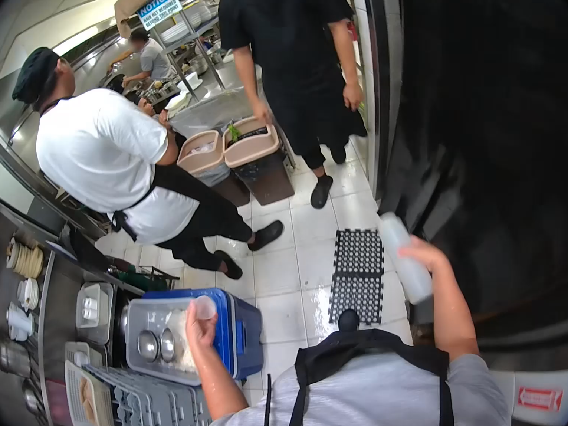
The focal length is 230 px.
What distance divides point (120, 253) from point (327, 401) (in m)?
2.419

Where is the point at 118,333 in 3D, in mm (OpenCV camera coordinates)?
(-910, 659, 873)

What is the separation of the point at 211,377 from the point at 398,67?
3.550ft

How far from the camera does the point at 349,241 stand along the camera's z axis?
4.282ft

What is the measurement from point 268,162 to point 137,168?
2.619 feet

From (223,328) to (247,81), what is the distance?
108.0cm

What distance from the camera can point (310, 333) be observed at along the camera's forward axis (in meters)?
1.120

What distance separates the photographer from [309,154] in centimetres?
125.7

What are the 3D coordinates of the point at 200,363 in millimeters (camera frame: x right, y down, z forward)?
(-172, 309, 369)

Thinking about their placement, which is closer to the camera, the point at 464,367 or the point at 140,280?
the point at 464,367

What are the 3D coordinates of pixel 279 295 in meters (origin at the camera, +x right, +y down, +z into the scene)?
(-0.029, 0.482, 1.276)

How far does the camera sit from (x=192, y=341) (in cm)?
39.7

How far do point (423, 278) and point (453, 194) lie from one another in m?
0.409

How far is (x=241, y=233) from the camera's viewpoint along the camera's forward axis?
1184mm

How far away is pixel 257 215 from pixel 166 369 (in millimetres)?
1176

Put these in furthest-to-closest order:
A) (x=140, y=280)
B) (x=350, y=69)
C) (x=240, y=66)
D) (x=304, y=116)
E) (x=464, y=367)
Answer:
(x=140, y=280) → (x=304, y=116) → (x=240, y=66) → (x=350, y=69) → (x=464, y=367)

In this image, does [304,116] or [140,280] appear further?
[140,280]

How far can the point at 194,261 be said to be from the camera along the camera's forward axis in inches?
41.99

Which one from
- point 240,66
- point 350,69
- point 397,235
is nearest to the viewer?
point 397,235

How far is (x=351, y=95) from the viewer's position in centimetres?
83.7

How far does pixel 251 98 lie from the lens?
0.946m

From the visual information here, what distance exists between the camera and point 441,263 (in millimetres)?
368

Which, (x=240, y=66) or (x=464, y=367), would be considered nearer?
(x=464, y=367)
